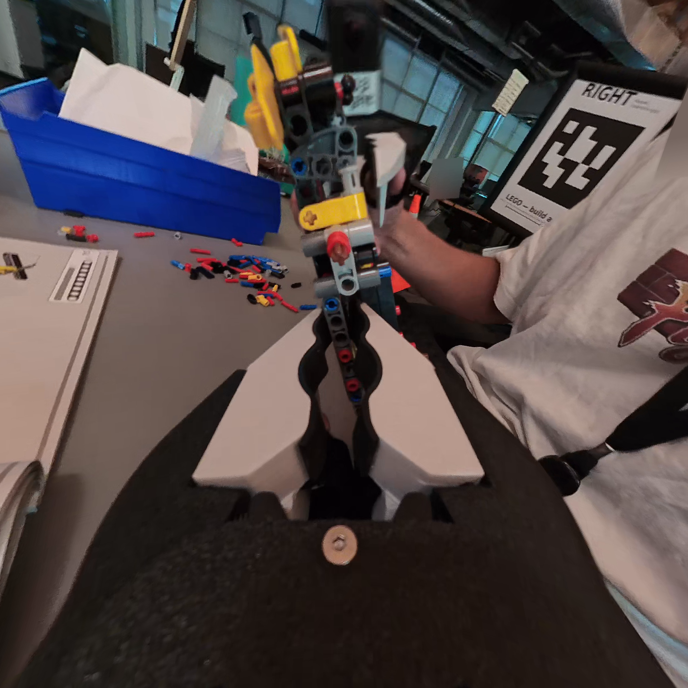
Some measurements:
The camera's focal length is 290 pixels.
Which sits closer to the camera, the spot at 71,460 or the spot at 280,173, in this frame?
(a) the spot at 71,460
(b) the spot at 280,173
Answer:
a
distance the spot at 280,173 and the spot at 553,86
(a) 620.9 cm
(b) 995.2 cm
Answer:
a
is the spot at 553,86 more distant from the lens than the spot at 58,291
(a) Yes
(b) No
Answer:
a
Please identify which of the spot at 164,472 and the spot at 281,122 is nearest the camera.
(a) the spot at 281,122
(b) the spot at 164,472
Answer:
b
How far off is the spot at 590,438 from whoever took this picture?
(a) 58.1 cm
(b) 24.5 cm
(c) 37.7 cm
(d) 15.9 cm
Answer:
b
